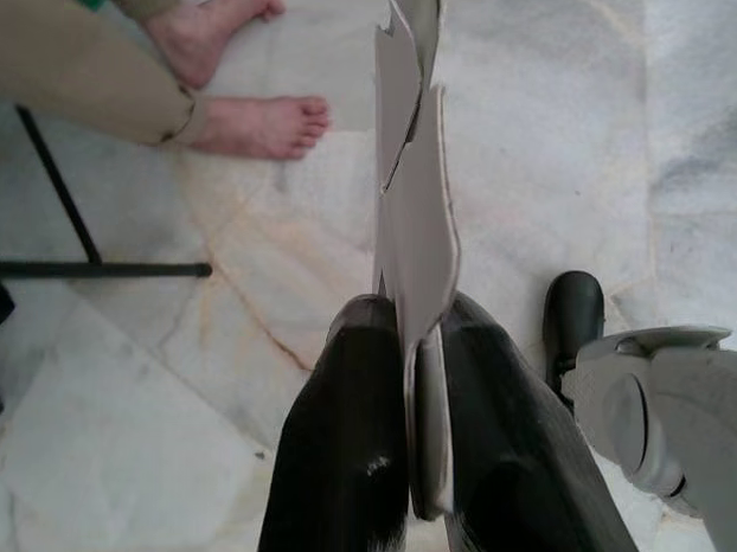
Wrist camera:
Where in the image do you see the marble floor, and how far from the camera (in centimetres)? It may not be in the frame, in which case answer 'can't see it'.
column 545, row 133, 66.1 centimetres

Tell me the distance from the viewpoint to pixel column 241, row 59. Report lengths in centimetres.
76.7 centimetres

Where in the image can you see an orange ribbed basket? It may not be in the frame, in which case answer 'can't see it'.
can't see it

